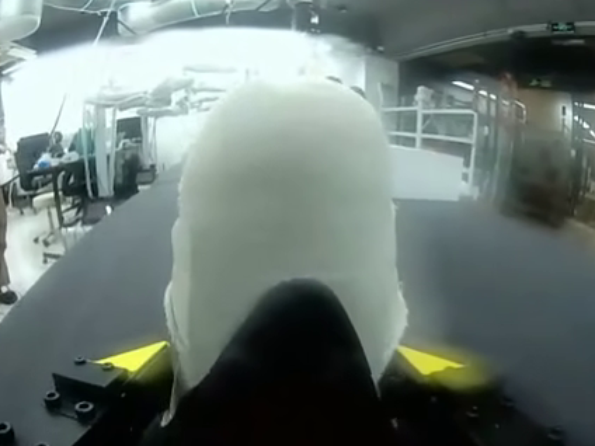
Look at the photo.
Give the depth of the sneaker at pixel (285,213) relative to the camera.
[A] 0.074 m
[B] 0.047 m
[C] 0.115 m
[A]
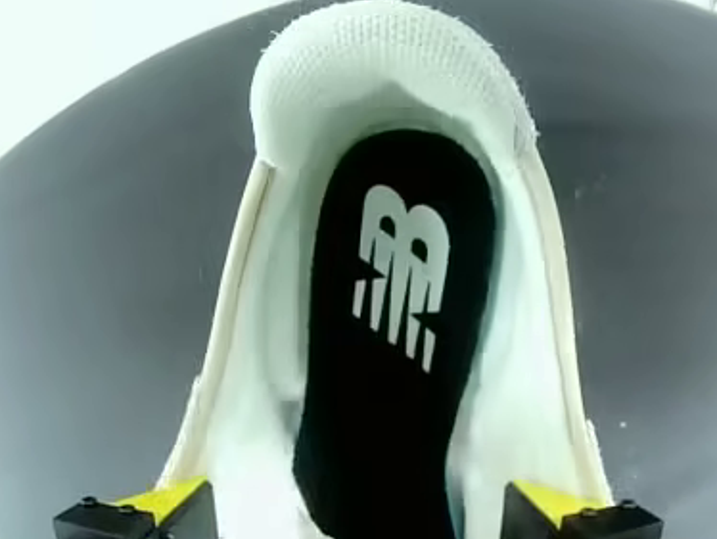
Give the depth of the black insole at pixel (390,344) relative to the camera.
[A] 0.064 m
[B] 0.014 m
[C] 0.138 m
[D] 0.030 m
[C]
